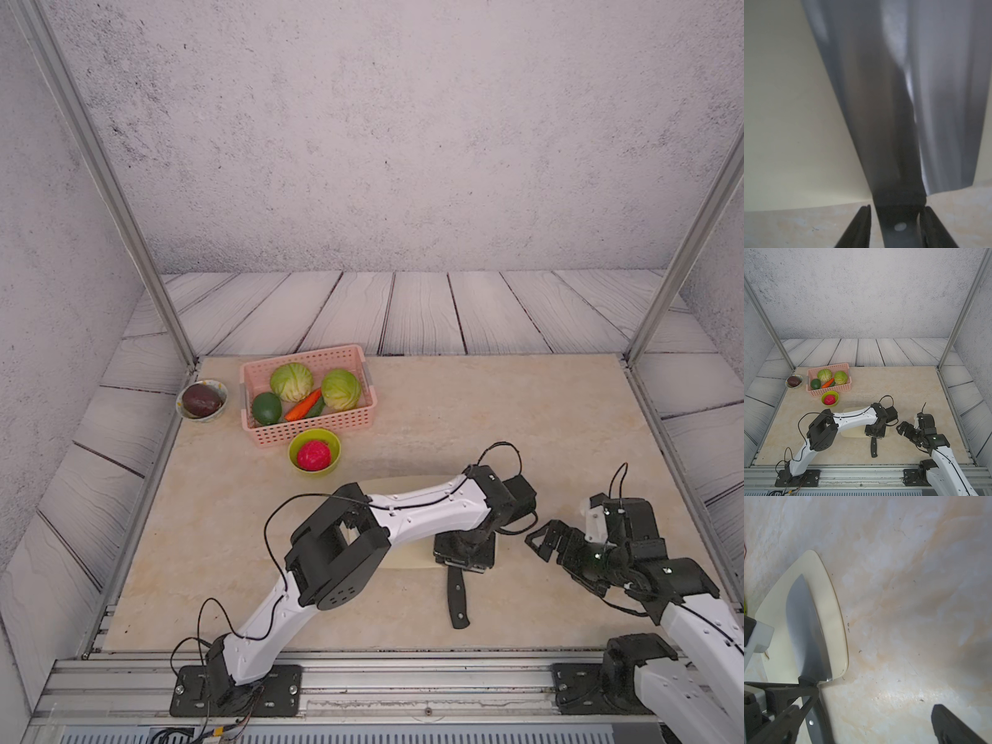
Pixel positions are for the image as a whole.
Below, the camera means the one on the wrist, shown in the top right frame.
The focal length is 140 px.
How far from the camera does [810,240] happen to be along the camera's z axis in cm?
14.9

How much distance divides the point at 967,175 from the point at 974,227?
54 mm

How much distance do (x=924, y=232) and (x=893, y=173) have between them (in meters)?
0.034

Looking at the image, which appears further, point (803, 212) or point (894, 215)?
point (803, 212)

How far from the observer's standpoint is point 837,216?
122 mm

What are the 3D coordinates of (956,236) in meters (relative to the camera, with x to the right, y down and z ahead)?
(0.073, 0.088, 0.102)

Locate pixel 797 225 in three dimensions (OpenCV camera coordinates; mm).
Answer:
(-64, 89, 139)

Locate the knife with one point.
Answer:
[903, 85]

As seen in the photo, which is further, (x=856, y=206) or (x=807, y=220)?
(x=807, y=220)

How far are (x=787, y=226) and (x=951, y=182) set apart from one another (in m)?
0.154

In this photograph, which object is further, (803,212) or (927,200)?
(803,212)

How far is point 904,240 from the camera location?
0.091 m

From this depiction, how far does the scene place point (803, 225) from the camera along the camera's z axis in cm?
13.8

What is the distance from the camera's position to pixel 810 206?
0.119 metres

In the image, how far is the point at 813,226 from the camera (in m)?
0.136

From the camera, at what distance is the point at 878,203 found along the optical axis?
0.087 meters

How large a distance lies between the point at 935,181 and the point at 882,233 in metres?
0.053

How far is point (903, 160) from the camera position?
0.249 feet
